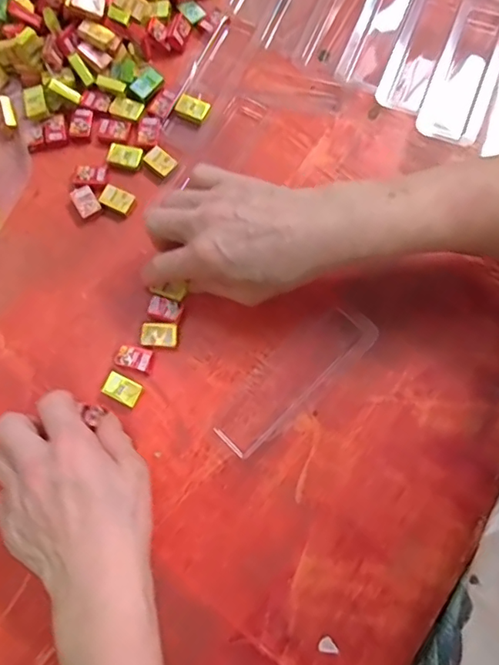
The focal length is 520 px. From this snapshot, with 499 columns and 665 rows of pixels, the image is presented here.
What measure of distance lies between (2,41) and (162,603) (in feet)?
1.419

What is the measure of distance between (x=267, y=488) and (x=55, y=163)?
11.83 inches

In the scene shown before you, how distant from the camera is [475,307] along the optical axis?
0.382 meters

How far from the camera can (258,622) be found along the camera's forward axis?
329mm

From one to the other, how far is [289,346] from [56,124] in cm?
26.2

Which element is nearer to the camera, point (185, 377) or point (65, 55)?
point (185, 377)

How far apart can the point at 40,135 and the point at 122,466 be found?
28.1cm

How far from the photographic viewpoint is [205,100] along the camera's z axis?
0.426m

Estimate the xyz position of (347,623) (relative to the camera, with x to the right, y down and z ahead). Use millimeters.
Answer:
(62, 183, 329)

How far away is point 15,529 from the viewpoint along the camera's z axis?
29.0cm

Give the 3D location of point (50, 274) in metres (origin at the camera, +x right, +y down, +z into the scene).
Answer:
(-0.152, -0.044, 0.395)

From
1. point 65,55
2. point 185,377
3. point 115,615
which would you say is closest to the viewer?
point 115,615

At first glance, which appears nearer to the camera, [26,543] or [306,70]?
[26,543]

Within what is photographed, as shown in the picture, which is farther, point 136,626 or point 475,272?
point 475,272

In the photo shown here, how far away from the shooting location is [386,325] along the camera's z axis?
375 mm

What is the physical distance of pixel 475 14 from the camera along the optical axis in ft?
1.466

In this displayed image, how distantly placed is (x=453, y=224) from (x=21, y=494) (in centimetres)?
29.4

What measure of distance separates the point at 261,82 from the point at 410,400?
28.3cm

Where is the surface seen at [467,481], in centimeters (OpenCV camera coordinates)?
(14.6, 10.0, 35.2)

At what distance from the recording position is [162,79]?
16.62 inches

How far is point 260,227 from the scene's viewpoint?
31.9 cm

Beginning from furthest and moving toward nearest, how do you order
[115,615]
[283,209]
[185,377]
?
[185,377] → [283,209] → [115,615]

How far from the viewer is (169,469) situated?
13.99 inches
